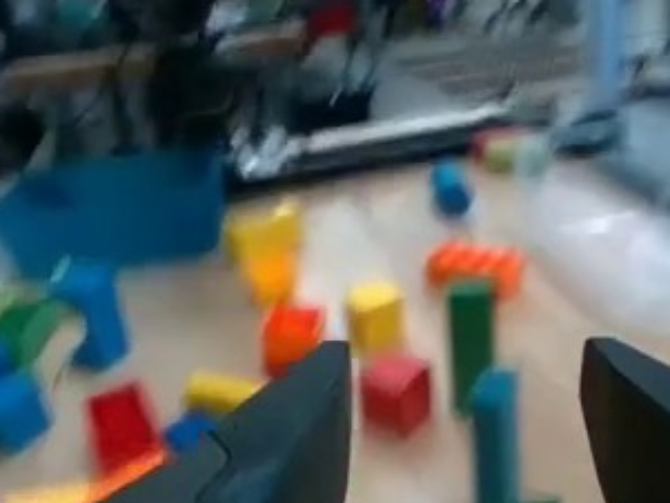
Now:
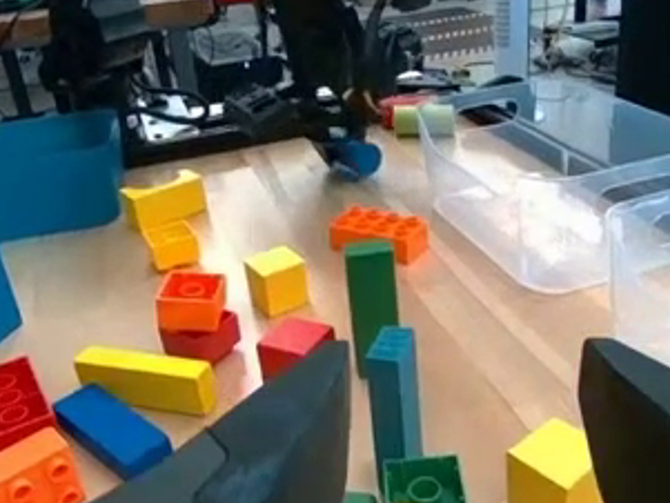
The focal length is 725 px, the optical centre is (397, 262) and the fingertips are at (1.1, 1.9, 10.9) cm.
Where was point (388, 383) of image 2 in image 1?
[490, 426]
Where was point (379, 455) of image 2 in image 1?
[481, 498]
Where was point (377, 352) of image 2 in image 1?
[478, 394]
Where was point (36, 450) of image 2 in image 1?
[142, 468]
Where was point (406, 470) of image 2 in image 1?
out of view
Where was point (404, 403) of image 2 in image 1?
[505, 447]
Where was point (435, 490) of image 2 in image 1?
out of view
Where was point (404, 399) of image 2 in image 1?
[505, 442]
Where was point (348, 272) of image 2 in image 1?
[447, 310]
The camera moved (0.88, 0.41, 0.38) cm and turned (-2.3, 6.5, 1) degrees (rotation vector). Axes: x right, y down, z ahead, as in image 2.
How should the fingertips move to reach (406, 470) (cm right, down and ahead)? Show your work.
Match in image 1: out of view, so can't triangulate
Depth by eye ~ 30.3 cm
Right of the camera = (x - centre x) * depth / focal length = (406 - 397) * 30.3 / 725 = 0.4 cm
Down from the camera = (y - centre y) * depth / focal length = (470 - 262) * 30.3 / 725 = 8.7 cm
From the fingertips = (right, down, depth) - fingertips = (0.4, 8.7, 30.3) - (1.1, 1.9, 10.9) = (-0.7, 6.8, 19.4) cm
Between the fingers? no
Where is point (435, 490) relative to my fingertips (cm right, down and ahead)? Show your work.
Match in image 1: out of view, so can't triangulate
Depth by eye ~ 29.4 cm
Right of the camera = (x - centre x) * depth / focal length = (435 - 397) * 29.4 / 725 = 1.5 cm
Down from the camera = (y - centre y) * depth / focal length = (490 - 262) * 29.4 / 725 = 9.2 cm
From the fingertips = (right, down, depth) - fingertips = (1.5, 9.2, 29.4) - (1.1, 1.9, 10.9) = (0.4, 7.3, 18.5) cm
Between the fingers? no
